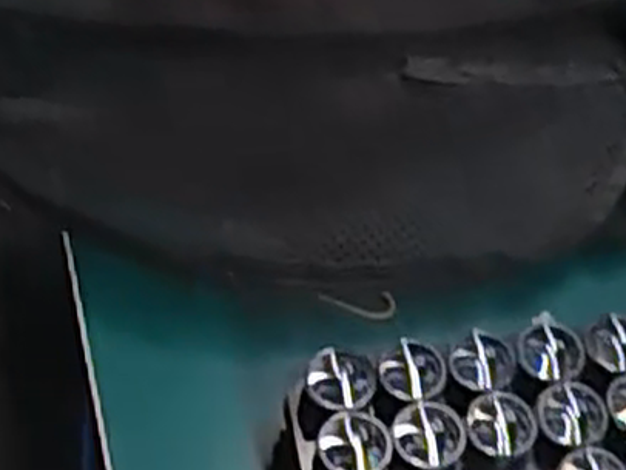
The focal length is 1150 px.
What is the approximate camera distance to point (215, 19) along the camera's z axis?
482mm

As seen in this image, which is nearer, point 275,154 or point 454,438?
point 454,438

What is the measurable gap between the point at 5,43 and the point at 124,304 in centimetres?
12.1

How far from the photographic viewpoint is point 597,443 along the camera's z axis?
1.166 ft

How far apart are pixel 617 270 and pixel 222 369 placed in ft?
0.519

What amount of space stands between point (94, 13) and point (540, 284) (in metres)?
0.212

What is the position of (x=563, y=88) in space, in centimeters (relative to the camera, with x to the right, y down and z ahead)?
(10.1, -5.9, 46.1)

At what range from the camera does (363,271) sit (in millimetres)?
420

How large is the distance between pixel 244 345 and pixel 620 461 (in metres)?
0.148

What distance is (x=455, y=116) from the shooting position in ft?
1.492

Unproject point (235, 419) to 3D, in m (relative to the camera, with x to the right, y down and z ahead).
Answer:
(-0.029, 0.070, 0.433)

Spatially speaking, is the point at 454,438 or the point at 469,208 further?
the point at 469,208

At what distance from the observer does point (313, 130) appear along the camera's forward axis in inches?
17.93

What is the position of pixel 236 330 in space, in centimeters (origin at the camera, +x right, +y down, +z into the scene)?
(-2.9, 3.6, 43.1)

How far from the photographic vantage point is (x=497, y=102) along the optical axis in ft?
1.501

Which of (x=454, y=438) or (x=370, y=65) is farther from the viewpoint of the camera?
(x=370, y=65)

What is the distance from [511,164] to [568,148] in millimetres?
25

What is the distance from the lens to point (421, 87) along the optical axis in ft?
1.509

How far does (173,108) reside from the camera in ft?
1.525

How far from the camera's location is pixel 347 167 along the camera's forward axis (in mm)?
451

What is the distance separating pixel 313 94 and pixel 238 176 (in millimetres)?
46
